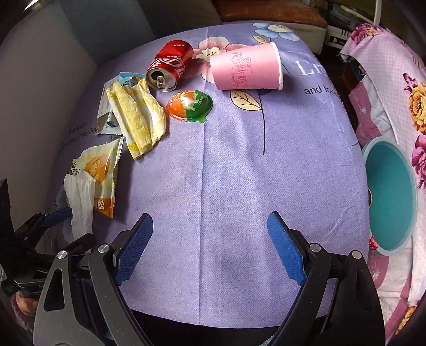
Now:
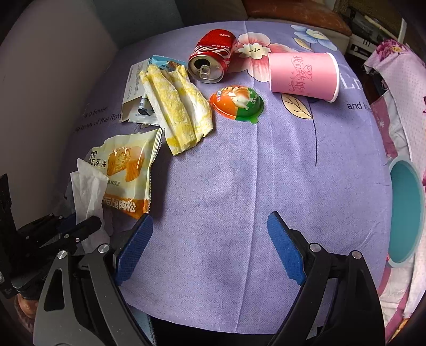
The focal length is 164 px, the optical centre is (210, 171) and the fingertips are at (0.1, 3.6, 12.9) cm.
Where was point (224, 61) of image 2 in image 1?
[175, 69]
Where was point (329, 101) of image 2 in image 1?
[278, 89]
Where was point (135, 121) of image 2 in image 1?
[106, 133]
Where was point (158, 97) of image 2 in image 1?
[120, 110]
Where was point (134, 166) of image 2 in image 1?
[102, 170]
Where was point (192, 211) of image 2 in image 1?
[149, 205]
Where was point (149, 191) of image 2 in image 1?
[114, 190]
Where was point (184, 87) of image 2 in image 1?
[143, 98]
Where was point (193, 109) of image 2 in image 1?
[151, 117]
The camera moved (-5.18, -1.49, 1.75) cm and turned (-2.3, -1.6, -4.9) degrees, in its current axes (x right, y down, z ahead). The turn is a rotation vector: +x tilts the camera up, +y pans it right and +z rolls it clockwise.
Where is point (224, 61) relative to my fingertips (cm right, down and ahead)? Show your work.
Same point in image 1: (175, 69)
Lens distortion: too large to triangulate
Depth: about 18.4 cm
Right of the camera: about 1.8 cm
Down from the camera: about -14.9 cm
Offset = (right, down, depth) - fingertips = (1.8, -14.9, 18.4) - (0.1, 3.6, 12.9) = (1.7, -18.5, 5.5) cm
If I closed now, would that point be between the fingertips? no
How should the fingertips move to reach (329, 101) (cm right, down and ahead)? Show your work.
Same point in image 1: (278, 89)
Lens distortion: too large to triangulate
Depth: about 15.9 cm
Right of the camera: about 15.6 cm
Down from the camera: about -9.2 cm
Offset = (right, down, depth) - fingertips = (15.6, -9.2, 15.9) - (0.1, 3.6, 12.9) = (15.5, -12.8, 3.0) cm
If I closed now, would that point be between the fingertips? no
